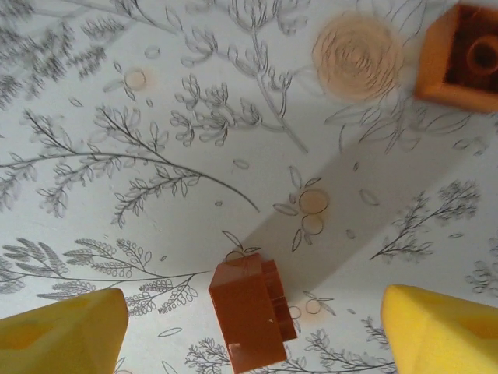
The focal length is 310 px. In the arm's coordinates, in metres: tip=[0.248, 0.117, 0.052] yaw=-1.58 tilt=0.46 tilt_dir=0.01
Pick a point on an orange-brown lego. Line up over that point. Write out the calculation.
Orange-brown lego: at (250, 315)
Going straight down, the gripper lands at: (255, 293)
Gap right in the picture ≈ -0.002 m
Gap up in the picture ≈ -0.007 m
Picture right, in the arm's axes = (cos(yaw), sin(yaw)) = (cos(-1.58), sin(-1.58)) = (-0.009, -1.000)
Picture up, in the arm's axes = (-sin(yaw), cos(yaw)) = (1.000, -0.009)
Move = gap right × picture right + gap up × picture up = -0.002 × (-0.009, -1.000) + (-0.007) × (1.000, -0.009) = (-0.007, 0.002) m
New position = tip + move = (0.248, 0.117) + (-0.007, 0.002) = (0.241, 0.119) m
Distance to move = √((-0.007)² + 0.002²) = 0.007 m
Lined up to begin with (within 0.02 m)? 0.007 < 0.02, so yes
